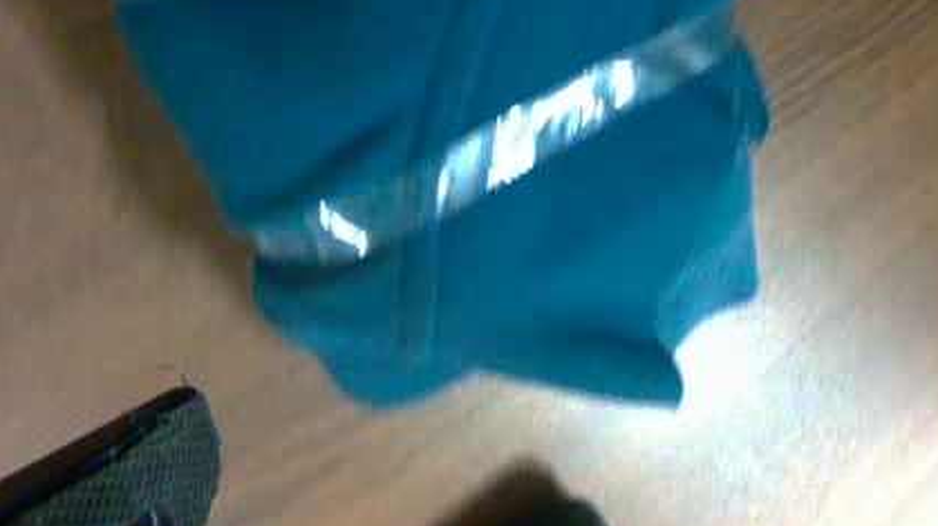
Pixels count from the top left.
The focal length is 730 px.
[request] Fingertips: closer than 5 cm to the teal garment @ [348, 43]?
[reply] no
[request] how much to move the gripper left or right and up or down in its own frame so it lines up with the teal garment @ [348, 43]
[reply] left 3.6 cm, up 3.9 cm
